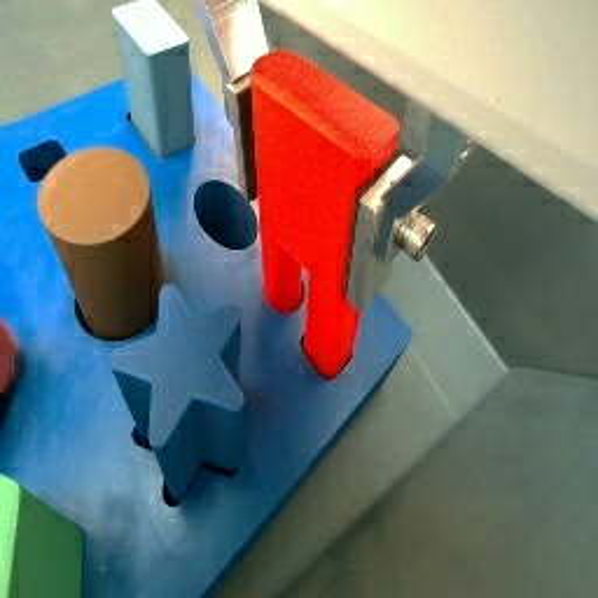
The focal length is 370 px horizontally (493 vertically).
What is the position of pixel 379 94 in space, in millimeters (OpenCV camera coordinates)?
(69, -122, 287)

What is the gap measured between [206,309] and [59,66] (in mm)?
274

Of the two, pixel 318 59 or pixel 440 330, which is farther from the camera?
pixel 318 59

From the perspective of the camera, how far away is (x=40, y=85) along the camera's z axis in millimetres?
313

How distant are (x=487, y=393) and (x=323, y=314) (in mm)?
154

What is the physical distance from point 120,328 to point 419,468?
0.561 feet

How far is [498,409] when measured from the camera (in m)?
0.223

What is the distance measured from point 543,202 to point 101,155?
244mm

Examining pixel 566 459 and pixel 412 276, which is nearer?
pixel 566 459

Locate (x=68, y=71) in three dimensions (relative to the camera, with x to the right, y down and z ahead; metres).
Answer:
(-0.202, -0.155, 0.326)

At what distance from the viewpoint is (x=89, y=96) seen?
0.240 metres

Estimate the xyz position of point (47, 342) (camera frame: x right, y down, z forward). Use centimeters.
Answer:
(-11.1, 1.5, 16.4)

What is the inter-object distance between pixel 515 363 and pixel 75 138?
0.307 metres

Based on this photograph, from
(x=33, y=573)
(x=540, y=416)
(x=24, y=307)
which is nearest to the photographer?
(x=33, y=573)

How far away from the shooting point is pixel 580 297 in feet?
0.702

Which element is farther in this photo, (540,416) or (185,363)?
(540,416)

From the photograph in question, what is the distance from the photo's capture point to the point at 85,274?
141mm

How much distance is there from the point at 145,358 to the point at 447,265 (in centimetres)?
23.2

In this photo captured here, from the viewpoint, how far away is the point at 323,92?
0.376 ft

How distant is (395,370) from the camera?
24.2 cm

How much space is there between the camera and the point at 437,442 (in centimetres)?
22.3

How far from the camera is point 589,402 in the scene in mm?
201

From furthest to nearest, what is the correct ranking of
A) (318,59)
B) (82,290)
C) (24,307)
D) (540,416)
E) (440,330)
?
1. (318,59)
2. (440,330)
3. (540,416)
4. (24,307)
5. (82,290)
